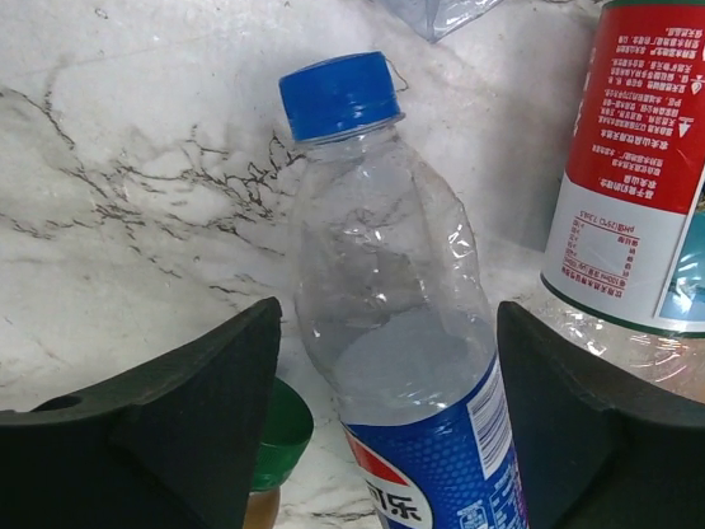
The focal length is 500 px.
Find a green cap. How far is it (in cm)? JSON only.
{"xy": [288, 420], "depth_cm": 16.4}
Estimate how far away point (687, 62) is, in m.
0.127
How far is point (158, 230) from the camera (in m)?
0.166
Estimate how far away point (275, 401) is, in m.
0.168
